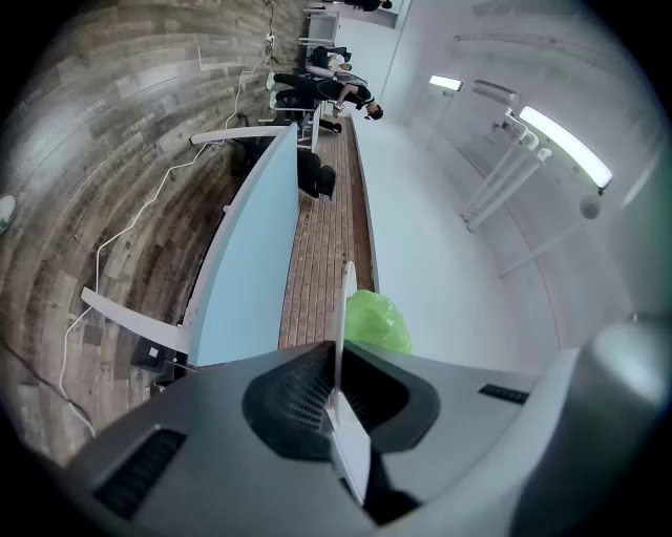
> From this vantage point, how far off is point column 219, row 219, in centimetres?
The depth is 120.8 centimetres.
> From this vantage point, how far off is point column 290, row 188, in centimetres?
The depth is 91.1 centimetres.
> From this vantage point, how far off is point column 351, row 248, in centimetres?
The depth is 131.8 centimetres.
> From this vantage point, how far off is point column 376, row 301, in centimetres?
The depth is 12.3 centimetres.
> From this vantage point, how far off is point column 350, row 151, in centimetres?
The depth is 219.3 centimetres.
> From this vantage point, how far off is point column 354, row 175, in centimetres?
The depth is 184.9 centimetres.
